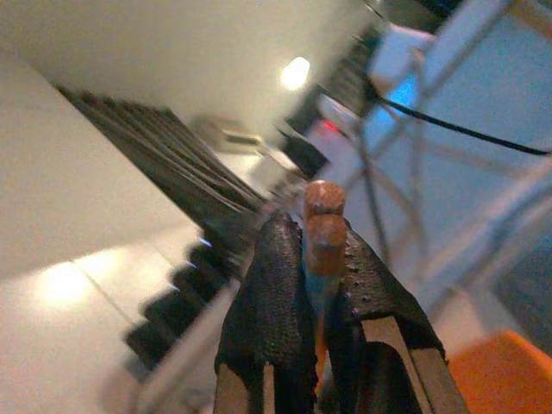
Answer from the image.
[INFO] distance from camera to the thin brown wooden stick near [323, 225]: 6.3 centimeters
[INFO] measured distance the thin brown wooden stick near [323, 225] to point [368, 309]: 1.7 centimeters
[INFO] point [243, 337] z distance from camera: 6.1 centimeters
